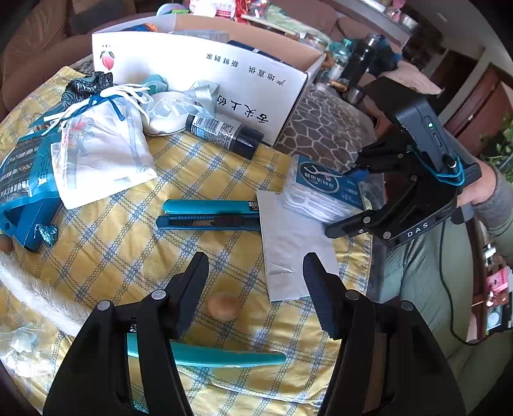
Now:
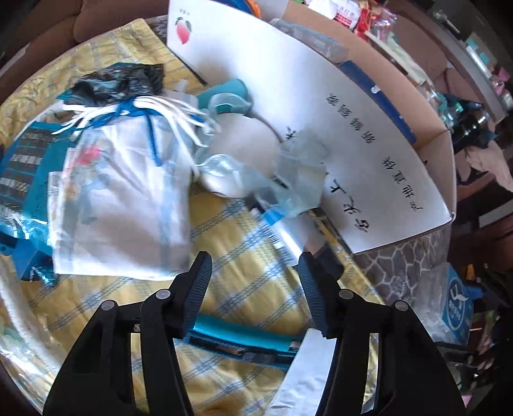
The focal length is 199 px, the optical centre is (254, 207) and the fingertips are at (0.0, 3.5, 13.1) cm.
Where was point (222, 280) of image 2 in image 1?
[179, 179]
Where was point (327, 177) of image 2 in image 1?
[226, 102]
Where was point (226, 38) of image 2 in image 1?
[140, 53]
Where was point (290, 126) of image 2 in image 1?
[194, 84]
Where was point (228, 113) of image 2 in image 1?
[154, 94]
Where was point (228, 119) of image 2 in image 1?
[155, 96]
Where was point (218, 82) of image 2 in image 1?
[143, 81]
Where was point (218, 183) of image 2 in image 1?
[161, 124]
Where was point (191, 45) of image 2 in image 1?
[116, 68]
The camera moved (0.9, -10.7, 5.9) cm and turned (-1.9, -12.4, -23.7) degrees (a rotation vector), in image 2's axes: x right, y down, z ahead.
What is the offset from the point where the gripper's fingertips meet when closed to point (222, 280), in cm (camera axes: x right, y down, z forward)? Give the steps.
In image 1: (179, 179)
Lens distortion: too large to triangulate
Depth by eye ≈ 13.6 cm
Right of the camera ≈ -2.4 cm
Down from the camera ≈ 5.4 cm
Offset = (right, down, depth) − fingertips = (-2.4, 5.4, 13.6) − (0.0, 3.5, 13.1) = (-2.4, 1.9, 0.5) cm
Would closing now pinch that exact spot? no
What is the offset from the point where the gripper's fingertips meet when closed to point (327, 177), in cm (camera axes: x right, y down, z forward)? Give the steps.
In image 1: (226, 102)
Lens distortion: too large to triangulate
Depth by eye ≈ 15.4 cm
Right of the camera ≈ 6.0 cm
Down from the camera ≈ -2.4 cm
Offset = (right, down, depth) − fingertips = (6.0, -2.4, 15.4) − (0.0, 3.5, 13.1) = (6.0, -5.9, 2.3) cm
Would closing now pinch that exact spot? no
